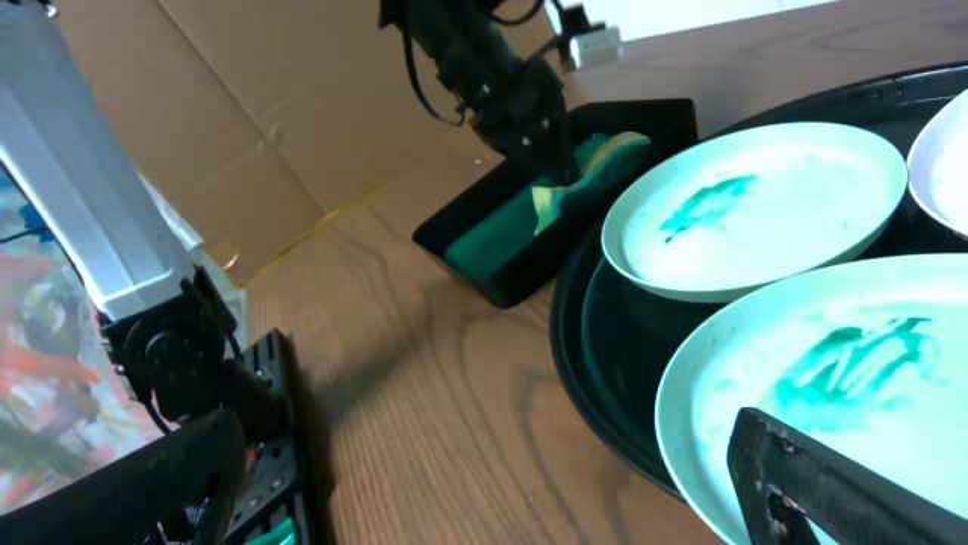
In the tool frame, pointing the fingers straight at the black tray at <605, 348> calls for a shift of 79 millimeters to the right and 105 millimeters down.
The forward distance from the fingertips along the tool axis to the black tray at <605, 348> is 194 millimeters.
